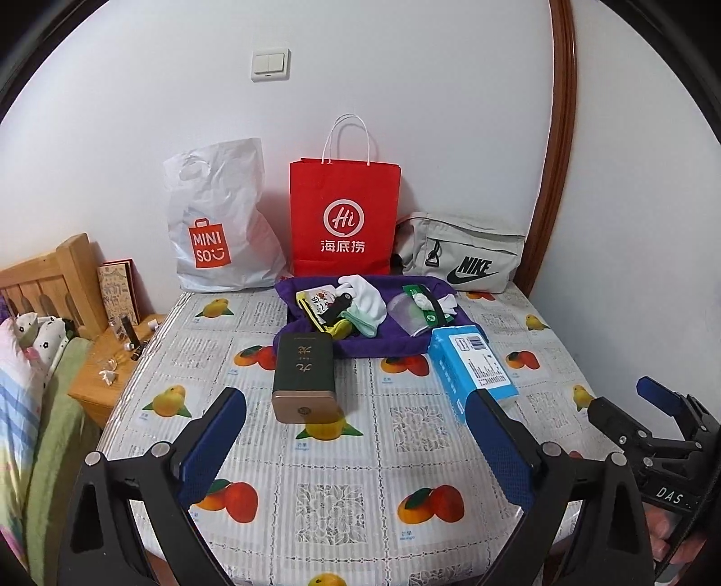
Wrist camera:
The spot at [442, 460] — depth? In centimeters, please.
32 centimeters

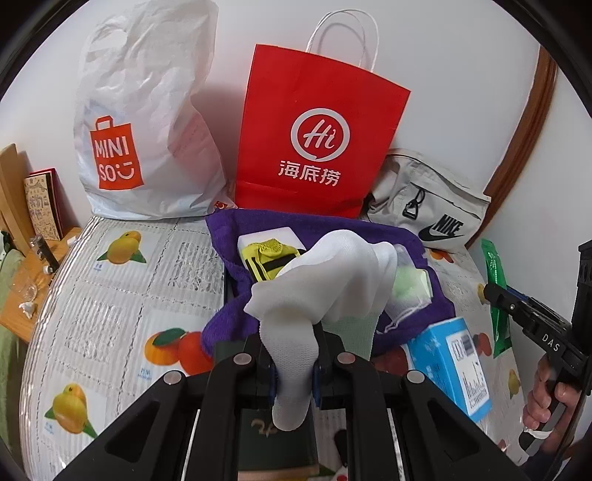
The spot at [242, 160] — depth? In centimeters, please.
32 centimeters

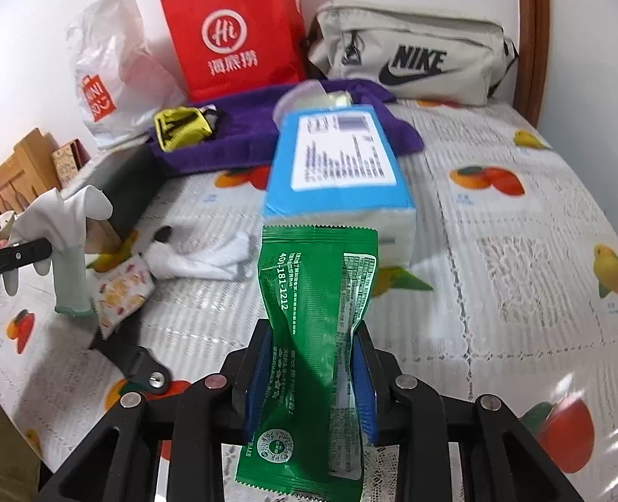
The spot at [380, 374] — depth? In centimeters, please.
8 centimeters

